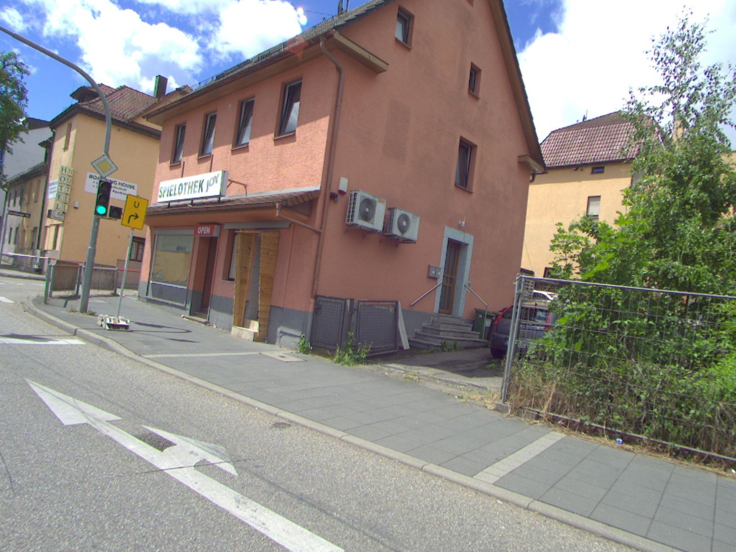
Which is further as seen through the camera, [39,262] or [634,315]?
[39,262]

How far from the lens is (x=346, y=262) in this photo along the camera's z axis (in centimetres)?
1134

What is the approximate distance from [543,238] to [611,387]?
2811 centimetres

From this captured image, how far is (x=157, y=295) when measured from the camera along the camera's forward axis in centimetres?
1665

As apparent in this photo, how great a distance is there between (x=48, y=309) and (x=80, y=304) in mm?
2335

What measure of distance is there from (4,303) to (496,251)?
1380 cm

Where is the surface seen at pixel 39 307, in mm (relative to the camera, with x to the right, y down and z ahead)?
(-7990, 744, 12378)

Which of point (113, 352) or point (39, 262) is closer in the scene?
point (113, 352)

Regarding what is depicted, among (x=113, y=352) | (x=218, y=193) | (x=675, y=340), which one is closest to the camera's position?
(x=675, y=340)

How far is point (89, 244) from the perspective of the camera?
26.9m

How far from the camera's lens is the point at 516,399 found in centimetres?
693

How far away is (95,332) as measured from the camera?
9504mm

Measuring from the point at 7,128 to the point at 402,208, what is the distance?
29.5 m

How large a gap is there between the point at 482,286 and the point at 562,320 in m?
7.59

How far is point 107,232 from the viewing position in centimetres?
2739

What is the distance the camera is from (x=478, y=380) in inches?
366

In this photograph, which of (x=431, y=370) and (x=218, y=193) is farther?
(x=218, y=193)

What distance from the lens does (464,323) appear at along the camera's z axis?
14.5m

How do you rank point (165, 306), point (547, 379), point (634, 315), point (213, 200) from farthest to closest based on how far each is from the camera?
point (165, 306)
point (213, 200)
point (547, 379)
point (634, 315)

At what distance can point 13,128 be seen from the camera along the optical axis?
3065cm

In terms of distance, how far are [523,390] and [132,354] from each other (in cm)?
622

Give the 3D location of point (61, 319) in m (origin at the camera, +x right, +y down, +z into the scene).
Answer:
(-6.42, 0.90, 10.64)

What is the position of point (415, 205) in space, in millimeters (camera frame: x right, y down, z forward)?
(1262, -1766, 12846)
